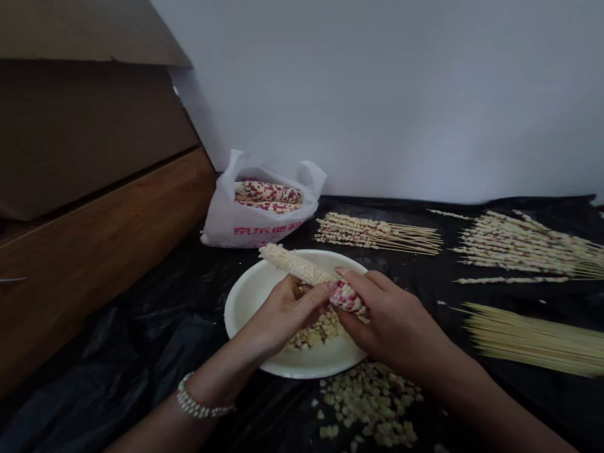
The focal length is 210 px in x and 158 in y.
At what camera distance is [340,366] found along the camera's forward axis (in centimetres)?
23.5

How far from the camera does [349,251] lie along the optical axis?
1.438 ft

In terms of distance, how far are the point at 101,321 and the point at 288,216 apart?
328 mm

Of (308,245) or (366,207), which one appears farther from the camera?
(366,207)

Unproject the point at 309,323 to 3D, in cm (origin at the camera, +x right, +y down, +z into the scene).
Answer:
(0.8, 13.8, 23.3)

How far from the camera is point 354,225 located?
1.542 ft

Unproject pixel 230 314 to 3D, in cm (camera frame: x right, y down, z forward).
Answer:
(-9.4, 15.3, 28.7)

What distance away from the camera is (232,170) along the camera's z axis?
0.32 m

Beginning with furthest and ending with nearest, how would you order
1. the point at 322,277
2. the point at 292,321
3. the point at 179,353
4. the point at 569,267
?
the point at 569,267 > the point at 179,353 > the point at 322,277 > the point at 292,321

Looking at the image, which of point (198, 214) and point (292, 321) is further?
point (198, 214)

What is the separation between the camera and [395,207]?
554 millimetres

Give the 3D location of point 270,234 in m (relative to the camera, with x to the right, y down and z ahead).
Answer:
(-0.059, 0.019, 0.404)

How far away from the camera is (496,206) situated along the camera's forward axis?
20.64 inches

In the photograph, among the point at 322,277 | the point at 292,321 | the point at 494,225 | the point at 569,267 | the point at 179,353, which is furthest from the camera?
the point at 494,225

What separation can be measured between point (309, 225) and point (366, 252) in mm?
152

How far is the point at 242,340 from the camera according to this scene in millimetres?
204

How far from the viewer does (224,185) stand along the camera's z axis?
0.33 metres

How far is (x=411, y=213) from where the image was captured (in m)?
0.53

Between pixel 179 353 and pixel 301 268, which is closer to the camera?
pixel 301 268

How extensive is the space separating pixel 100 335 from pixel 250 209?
29.5 centimetres

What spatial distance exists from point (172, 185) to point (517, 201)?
0.79 m

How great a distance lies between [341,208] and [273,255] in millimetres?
334

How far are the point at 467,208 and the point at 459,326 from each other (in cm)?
40.0
